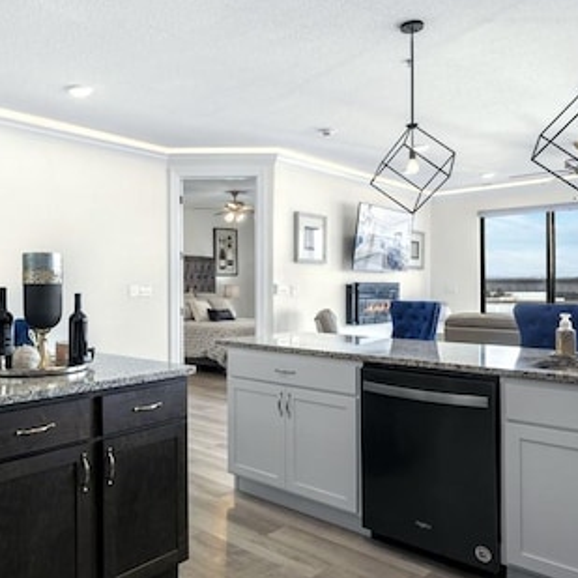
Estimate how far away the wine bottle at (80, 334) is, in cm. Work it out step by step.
Edges: (79, 293), (79, 366)
Actual size: about 27.5 cm
Size in pixels = 366 - 293 = 73 px
Focal length: about 580 px
Distance = focal length * actual size / size in pixels = 580 * 27.5 / 73 = 218.5 cm
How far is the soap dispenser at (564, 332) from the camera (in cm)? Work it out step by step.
Edges: (566, 312), (566, 357)
Actual size: about 19.5 cm
Size in pixels = 357 - 312 = 45 px
Distance = focal length * actual size / size in pixels = 580 * 19.5 / 45 = 251.3 cm
